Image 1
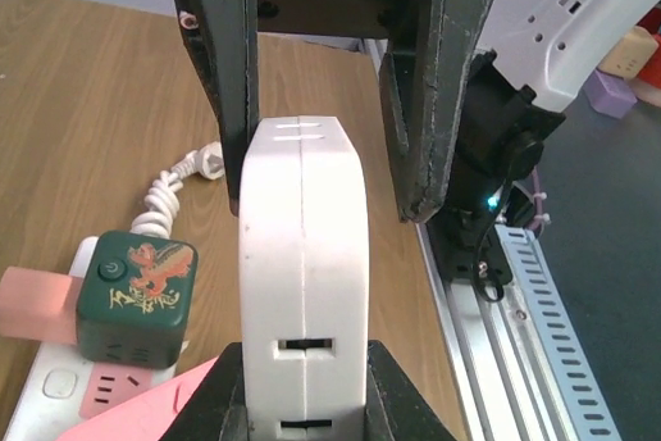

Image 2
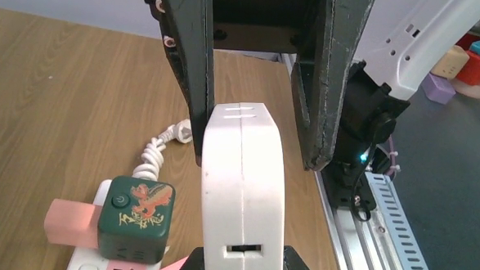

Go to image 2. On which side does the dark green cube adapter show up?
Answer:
left
